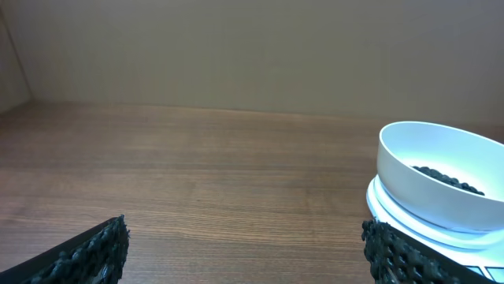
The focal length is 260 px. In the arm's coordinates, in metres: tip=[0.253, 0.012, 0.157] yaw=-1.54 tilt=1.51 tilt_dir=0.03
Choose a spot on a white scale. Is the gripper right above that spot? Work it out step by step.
White scale: pixel (475, 248)
Spot straight below the gripper: below the picture
Gap right in the picture ≈ 0.241 m
Gap up in the picture ≈ 0.112 m
Picture right, in the arm's axes = (cos(yaw), sin(yaw)) = (cos(-1.54), sin(-1.54)) = (0.031, -1.000)
Picture up, in the arm's axes = (-sin(yaw), cos(yaw)) = (1.000, 0.031)
Move = gap right × picture right + gap up × picture up = 0.241 × (0.031, -1.000) + 0.112 × (1.000, 0.031) = (0.119, -0.238) m
New position = tip + move = (0.253, 0.012) + (0.119, -0.238) = (0.372, -0.226) m
Length of the move = √(0.119² + (-0.238)²) = 0.266 m
Lined up (within 0.02 m)? 0.266 ≥ 0.02, so no
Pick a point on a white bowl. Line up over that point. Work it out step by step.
White bowl: pixel (422, 144)
Spot straight below the gripper: below the picture
Gap right in the picture ≈ 0.249 m
Gap up in the picture ≈ 0.252 m
Picture right, in the arm's axes = (cos(yaw), sin(yaw)) = (cos(-1.54), sin(-1.54)) = (0.031, -1.000)
Picture up, in the arm's axes = (-sin(yaw), cos(yaw)) = (1.000, 0.031)
Move = gap right × picture right + gap up × picture up = 0.249 × (0.031, -1.000) + 0.252 × (1.000, 0.031) = (0.260, -0.241) m
New position = tip + move = (0.253, 0.012) + (0.260, -0.241) = (0.513, -0.229) m
Length of the move = √(0.260² + (-0.241)²) = 0.355 m
Lined up before moving (within 0.02 m)? 0.355 ≥ 0.02, so no
